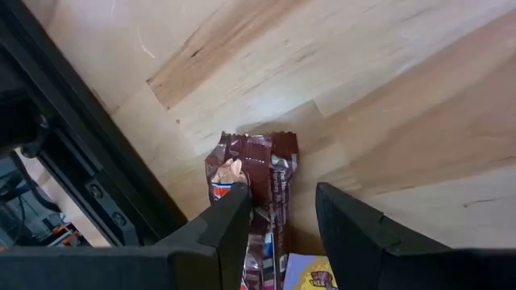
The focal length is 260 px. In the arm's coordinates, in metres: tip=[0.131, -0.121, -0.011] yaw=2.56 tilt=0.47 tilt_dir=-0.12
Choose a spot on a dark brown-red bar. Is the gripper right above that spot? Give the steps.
Dark brown-red bar: pixel (262, 172)
Going straight down, the gripper lands at: (284, 192)
Error right in the image ≈ -0.007 m
Error up in the image ≈ 0.013 m
Image right, in the arm's axes = (cos(yaw), sin(yaw)) = (cos(2.56), sin(2.56)) = (-0.836, 0.549)
Image up, in the arm's axes = (-sin(yaw), cos(yaw)) = (-0.549, -0.836)
Move = error right * image right + error up * image up = -0.007 * (-0.836, 0.549) + 0.013 * (-0.549, -0.836) = (-0.001, -0.015) m
Goal = tip + move = (0.131, -0.121) + (-0.001, -0.015) = (0.130, -0.136) m
Distance to move = sqrt((-0.001)^2 + (-0.015)^2) = 0.015 m
Lined up (within 0.02 m)? 0.015 < 0.02, so yes
